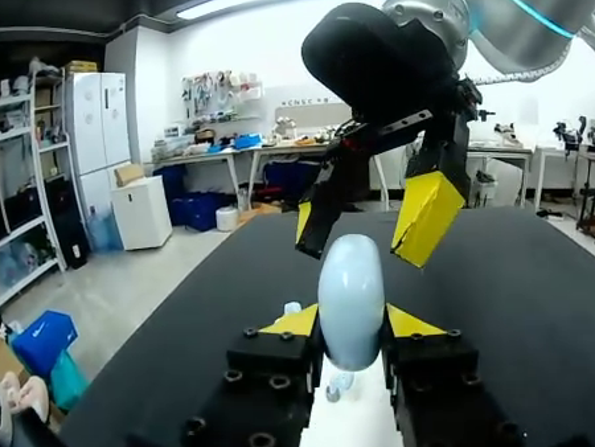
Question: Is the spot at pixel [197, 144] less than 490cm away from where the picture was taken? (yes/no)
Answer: Yes.

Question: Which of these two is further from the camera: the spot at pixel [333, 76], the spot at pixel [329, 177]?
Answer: The spot at pixel [329, 177] is more distant.

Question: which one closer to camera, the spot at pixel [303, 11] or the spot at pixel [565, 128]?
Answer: I'd say the spot at pixel [565, 128].

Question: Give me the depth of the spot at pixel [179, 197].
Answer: Around 299cm.

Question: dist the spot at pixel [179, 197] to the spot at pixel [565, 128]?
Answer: My estimate is 427cm.

